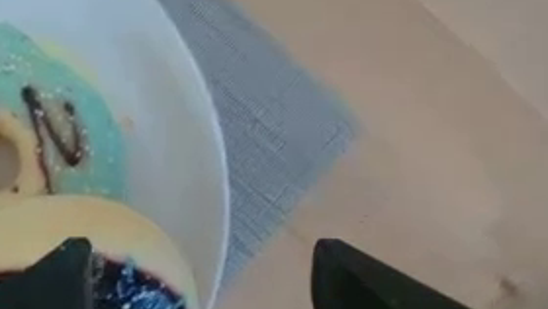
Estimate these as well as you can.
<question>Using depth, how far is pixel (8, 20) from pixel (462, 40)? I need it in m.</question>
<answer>Estimated: 0.166 m.</answer>
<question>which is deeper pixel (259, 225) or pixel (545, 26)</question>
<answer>Pixel (545, 26), by depth.</answer>
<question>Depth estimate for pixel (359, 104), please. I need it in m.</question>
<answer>Estimated at 0.243 m.</answer>
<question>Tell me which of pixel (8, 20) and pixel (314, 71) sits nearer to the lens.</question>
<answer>Pixel (8, 20) is nearer the lens.</answer>
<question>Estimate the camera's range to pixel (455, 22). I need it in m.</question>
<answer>Its depth is about 0.256 m.</answer>
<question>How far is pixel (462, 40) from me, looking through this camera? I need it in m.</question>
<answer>It's about 0.256 m away.</answer>
